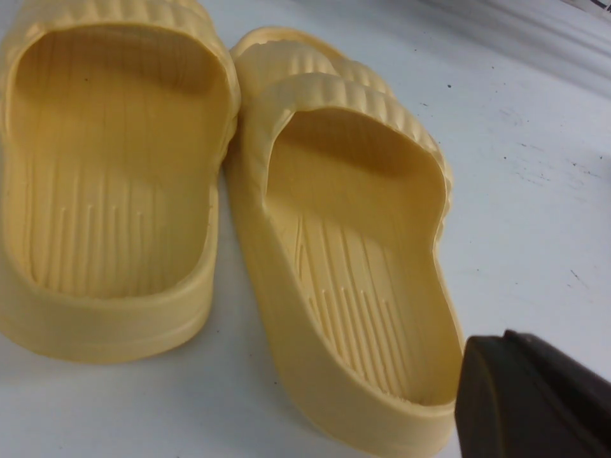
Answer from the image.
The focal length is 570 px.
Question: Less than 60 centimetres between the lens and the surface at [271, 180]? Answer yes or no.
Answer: Yes

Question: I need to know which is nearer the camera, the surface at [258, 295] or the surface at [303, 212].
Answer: surface at [258, 295]

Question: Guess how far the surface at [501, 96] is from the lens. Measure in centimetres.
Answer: 47.4

